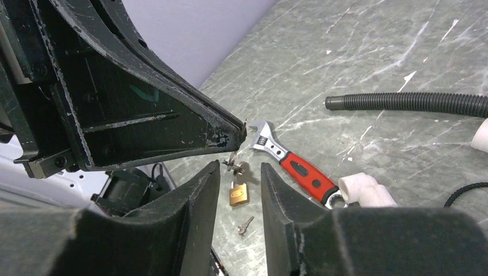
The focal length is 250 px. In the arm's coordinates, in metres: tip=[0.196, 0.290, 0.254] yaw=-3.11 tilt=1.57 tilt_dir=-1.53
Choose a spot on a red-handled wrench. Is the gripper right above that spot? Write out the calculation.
Red-handled wrench: pixel (311, 178)
Going straight down, the gripper lands at: (238, 168)
Offset right in the image ≈ -0.028 m (as if seen from straight overhead; perspective puts the point's pixel right of the landing spot)
Offset up in the image ≈ 0.111 m (as if seen from straight overhead; perspective puts the point's pixel below the landing spot)
Image right, in the arm's axes = (cos(yaw), sin(yaw)) = (cos(-3.11), sin(-3.11)) = (-1.000, -0.032)
Image up, in the arm's axes = (-sin(yaw), cos(yaw)) = (0.032, -1.000)
Move = offset right × image right + offset up × image up = -0.028 × (-1.000, -0.032) + 0.111 × (0.032, -1.000) = (0.032, -0.110) m
Goal = tip + move = (0.196, 0.290) + (0.032, -0.110) = (0.228, 0.180) m
Length of the move = √(0.032² + (-0.110)²) = 0.115 m
Lined up (within 0.02 m)? 0.115 ≥ 0.02, so no
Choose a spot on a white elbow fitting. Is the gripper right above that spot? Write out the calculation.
White elbow fitting: pixel (361, 190)
Going straight down, the gripper lands at: (238, 168)
Offset right in the image ≈ 0.039 m
Offset up in the image ≈ 0.065 m (as if seen from straight overhead; perspective puts the point's pixel below the landing spot)
Image right, in the arm's axes = (cos(yaw), sin(yaw)) = (cos(-3.11), sin(-3.11)) = (-1.000, -0.032)
Image up, in the arm's axes = (-sin(yaw), cos(yaw)) = (0.032, -1.000)
Move = offset right × image right + offset up × image up = 0.039 × (-1.000, -0.032) + 0.065 × (0.032, -1.000) = (-0.037, -0.066) m
Goal = tip + move = (0.196, 0.290) + (-0.037, -0.066) = (0.159, 0.224) m
Length of the move = √((-0.037)² + (-0.066)²) = 0.076 m
Lined up (within 0.02 m)? 0.076 ≥ 0.02, so no
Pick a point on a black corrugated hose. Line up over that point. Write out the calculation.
Black corrugated hose: pixel (453, 103)
Going straight down, the gripper lands at: (238, 168)
Offset right in the image ≈ 0.174 m
Offset up in the image ≈ 0.155 m
Image right, in the arm's axes = (cos(yaw), sin(yaw)) = (cos(-3.11), sin(-3.11)) = (-1.000, -0.032)
Image up, in the arm's axes = (-sin(yaw), cos(yaw)) = (0.032, -1.000)
Move = offset right × image right + offset up × image up = 0.174 × (-1.000, -0.032) + 0.155 × (0.032, -1.000) = (-0.169, -0.161) m
Goal = tip + move = (0.196, 0.290) + (-0.169, -0.161) = (0.027, 0.129) m
Length of the move = √((-0.169)² + (-0.161)²) = 0.233 m
Lined up before the move (within 0.02 m)? 0.233 ≥ 0.02, so no
